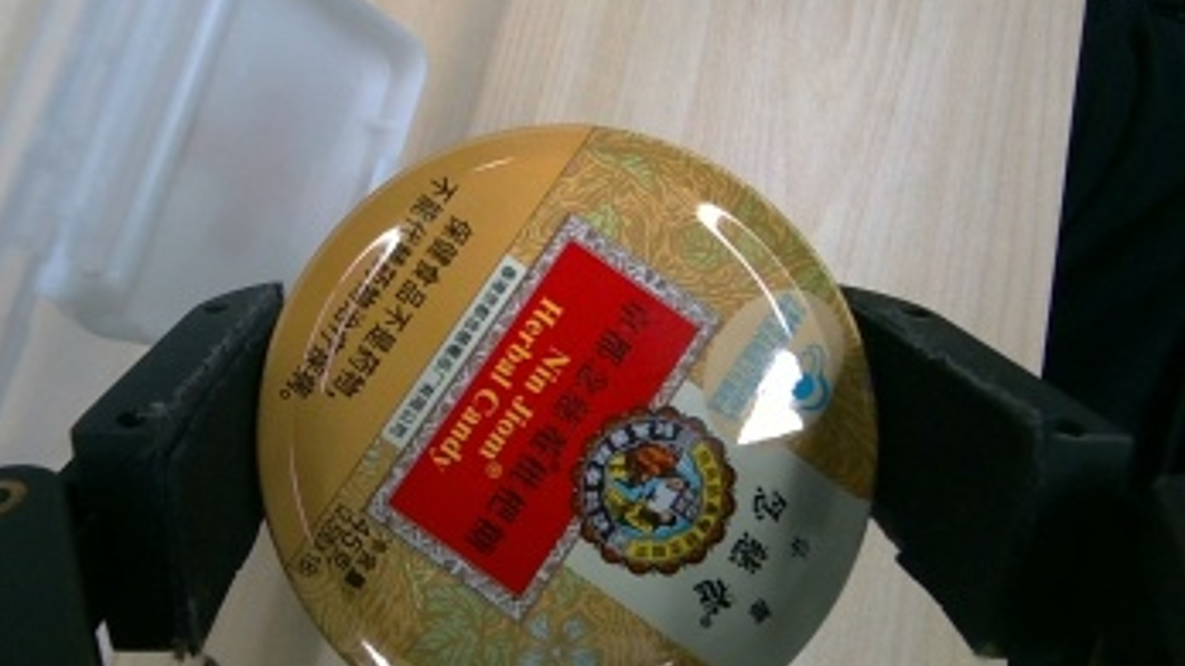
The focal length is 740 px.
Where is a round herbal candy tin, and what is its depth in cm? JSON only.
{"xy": [572, 411], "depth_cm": 7.9}
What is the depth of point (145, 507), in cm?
6.6
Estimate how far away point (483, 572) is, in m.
0.077
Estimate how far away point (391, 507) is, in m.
0.078
